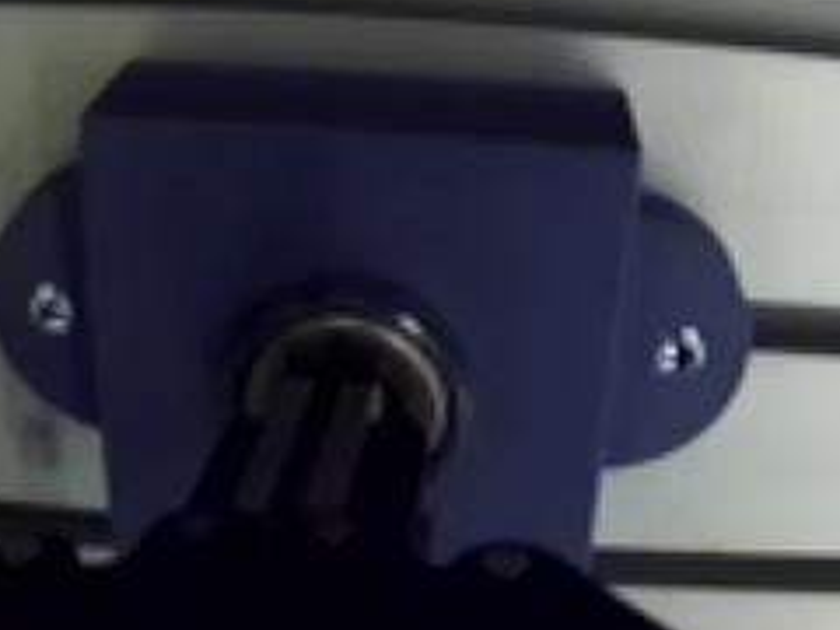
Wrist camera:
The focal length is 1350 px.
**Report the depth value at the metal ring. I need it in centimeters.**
17.8 cm.

